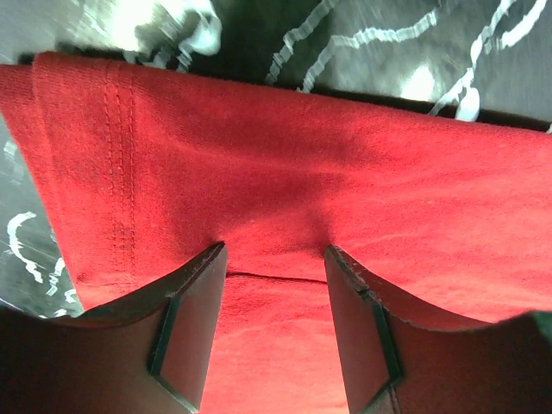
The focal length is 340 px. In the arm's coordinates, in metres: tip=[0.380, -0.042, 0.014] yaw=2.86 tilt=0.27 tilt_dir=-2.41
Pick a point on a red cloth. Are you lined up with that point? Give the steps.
Red cloth: at (156, 164)
Where the gripper would land: (273, 253)
Gap right in the picture ≈ -0.041 m
Gap up in the picture ≈ 0.046 m
Picture right, in the arm's axes = (cos(yaw), sin(yaw)) = (cos(2.86), sin(2.86)) = (-0.961, 0.278)
Picture up, in the arm's axes = (-sin(yaw), cos(yaw)) = (-0.278, -0.961)
Move = gap right × picture right + gap up × picture up = -0.041 × (-0.961, 0.278) + 0.046 × (-0.278, -0.961) = (0.027, -0.056) m
Target = tip + move = (0.380, -0.042) + (0.027, -0.056) = (0.407, -0.098) m
Length of the move = √(0.027² + (-0.056)²) = 0.062 m
Lined up (within 0.02 m)? 0.062 ≥ 0.02, so no
